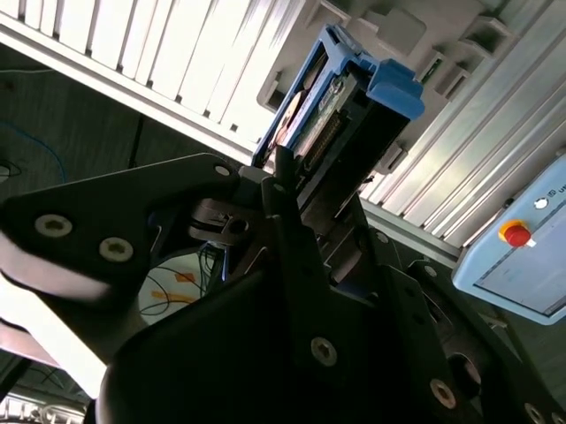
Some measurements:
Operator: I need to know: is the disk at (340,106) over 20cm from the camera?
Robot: No
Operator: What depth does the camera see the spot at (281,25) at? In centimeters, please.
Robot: 40.0cm
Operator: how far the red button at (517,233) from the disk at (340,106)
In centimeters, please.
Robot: 45.2cm
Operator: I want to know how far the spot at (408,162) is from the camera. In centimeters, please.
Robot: 48.1cm
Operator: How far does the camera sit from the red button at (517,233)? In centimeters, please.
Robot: 46.5cm
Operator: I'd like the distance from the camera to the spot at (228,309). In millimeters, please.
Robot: 74mm
